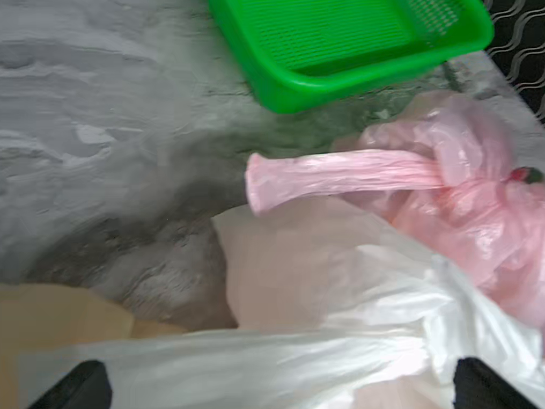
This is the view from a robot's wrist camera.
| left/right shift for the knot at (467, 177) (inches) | right: 5 |
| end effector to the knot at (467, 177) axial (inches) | 6 |
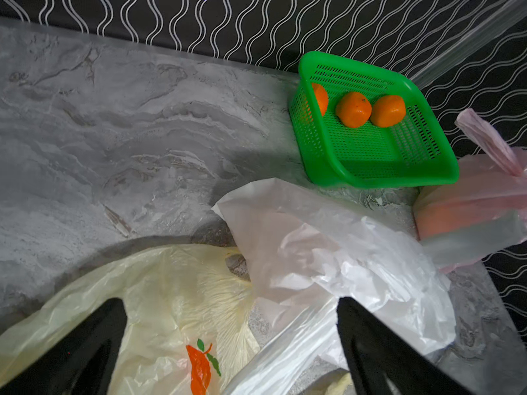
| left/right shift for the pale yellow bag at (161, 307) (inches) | left: 3 |
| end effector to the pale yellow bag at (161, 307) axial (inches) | 4 |
